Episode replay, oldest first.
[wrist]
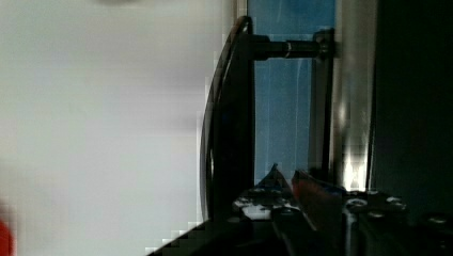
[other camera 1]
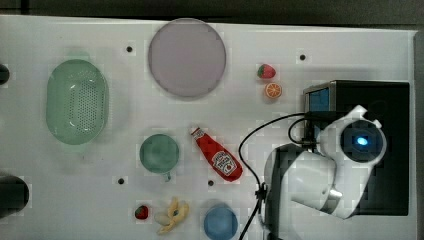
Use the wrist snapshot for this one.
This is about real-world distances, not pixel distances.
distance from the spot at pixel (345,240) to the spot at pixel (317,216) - 23 mm
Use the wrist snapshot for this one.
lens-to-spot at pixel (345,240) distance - 121 mm
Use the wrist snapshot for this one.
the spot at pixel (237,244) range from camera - 104 mm
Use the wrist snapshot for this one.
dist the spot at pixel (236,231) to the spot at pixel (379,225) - 46 mm
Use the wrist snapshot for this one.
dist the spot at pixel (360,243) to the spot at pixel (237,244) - 42 mm
